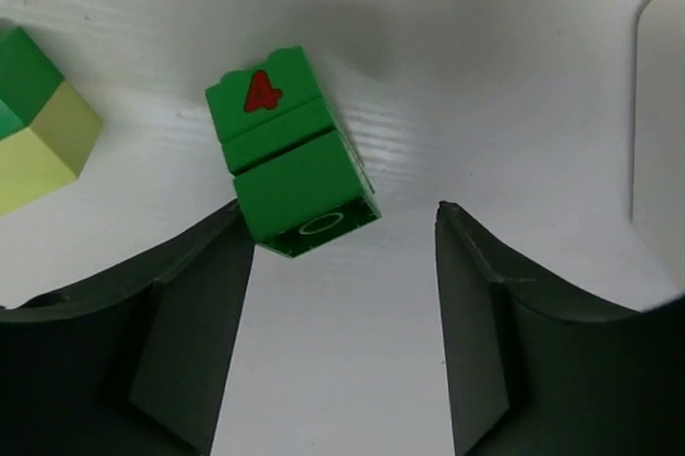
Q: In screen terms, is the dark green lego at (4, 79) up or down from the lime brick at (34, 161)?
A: Up.
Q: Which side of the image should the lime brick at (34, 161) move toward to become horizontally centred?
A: Right.
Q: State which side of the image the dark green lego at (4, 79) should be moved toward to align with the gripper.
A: Right.
